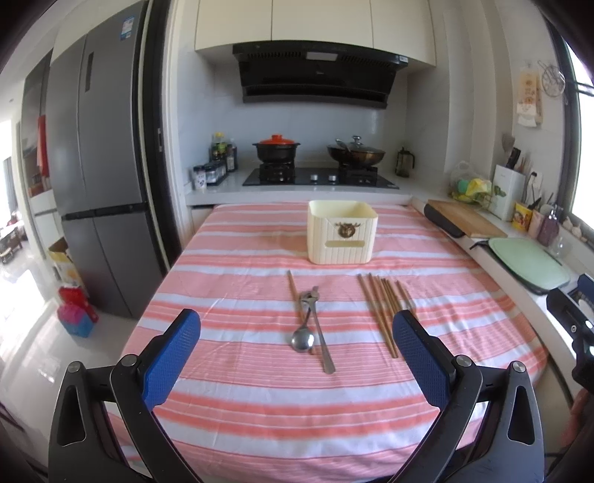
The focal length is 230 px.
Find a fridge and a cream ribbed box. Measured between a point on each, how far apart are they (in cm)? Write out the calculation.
Fridge: pixel (108, 173), depth ~ 78.1 cm
Cream ribbed box: pixel (341, 229), depth ~ 51.9 cm
Offset across the image ~ 104.2 cm
Depth offset = 78.1 - 51.9 = 26.2 cm
Distance = sqrt(offset across the image**2 + depth offset**2) = sqrt(104.2**2 + 26.2**2) = 107.4 cm
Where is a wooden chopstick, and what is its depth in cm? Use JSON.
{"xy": [374, 307], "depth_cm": 42.8}
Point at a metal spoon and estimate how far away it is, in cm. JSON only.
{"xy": [302, 341], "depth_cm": 35.4}
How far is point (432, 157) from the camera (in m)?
1.06
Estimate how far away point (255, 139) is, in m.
1.35
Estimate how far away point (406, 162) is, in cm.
130.2
